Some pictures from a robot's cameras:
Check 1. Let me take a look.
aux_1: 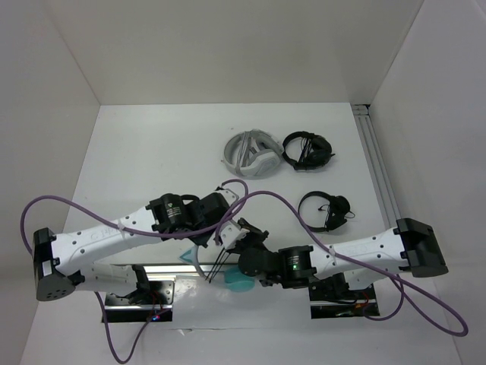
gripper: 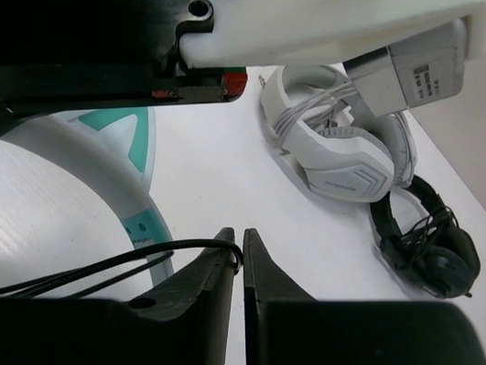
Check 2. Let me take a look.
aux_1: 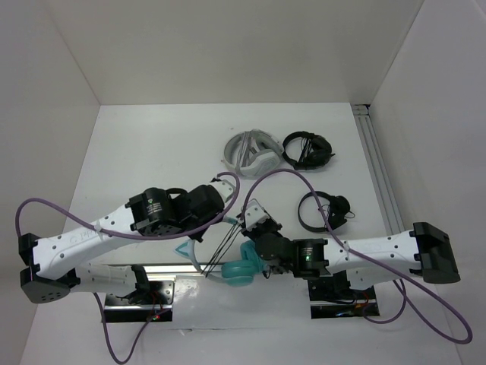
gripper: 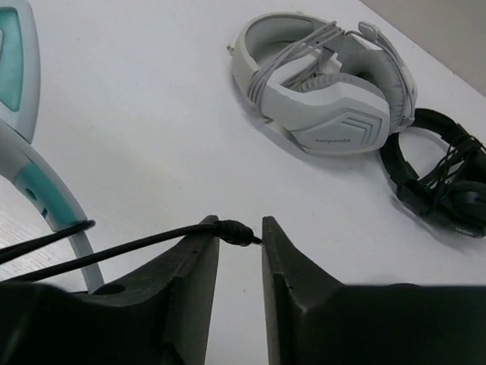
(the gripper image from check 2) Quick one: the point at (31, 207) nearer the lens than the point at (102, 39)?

Yes.

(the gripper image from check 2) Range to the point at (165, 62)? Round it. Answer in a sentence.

The point at (165, 62) lies at roughly 41 centimetres from the camera.

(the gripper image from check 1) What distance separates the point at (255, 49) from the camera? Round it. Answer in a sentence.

The point at (255, 49) has a depth from the camera of 7 centimetres.

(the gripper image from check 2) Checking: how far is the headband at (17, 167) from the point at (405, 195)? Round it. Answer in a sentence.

Going straight from the headband at (17, 167) to the point at (405, 195) covers 41 centimetres.

